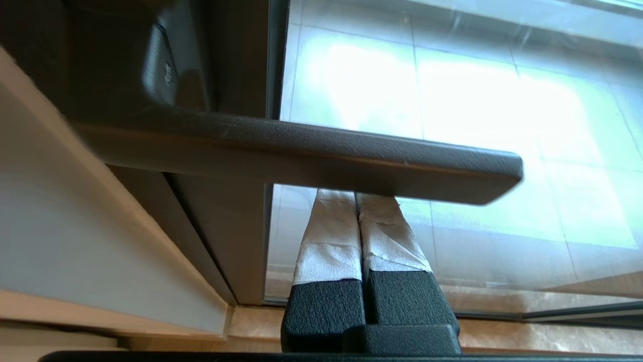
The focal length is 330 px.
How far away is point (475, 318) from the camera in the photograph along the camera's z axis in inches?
48.43

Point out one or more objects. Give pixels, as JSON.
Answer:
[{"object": "dark brown lever handle", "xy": [301, 151]}]

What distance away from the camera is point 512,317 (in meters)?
1.231

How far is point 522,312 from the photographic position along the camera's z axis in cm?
120.4

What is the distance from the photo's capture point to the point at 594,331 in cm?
121.7
